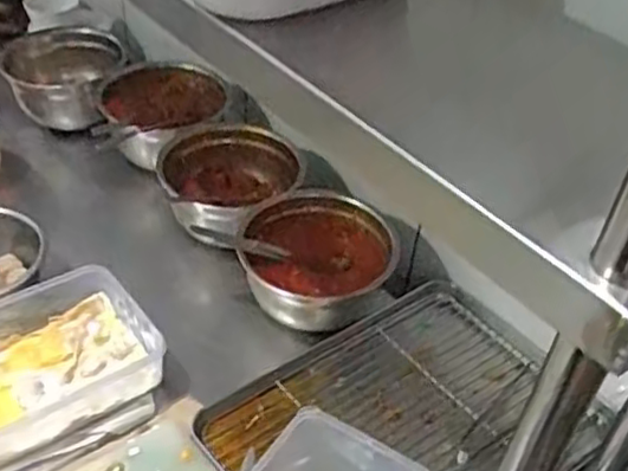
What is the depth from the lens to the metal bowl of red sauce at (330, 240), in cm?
94.9
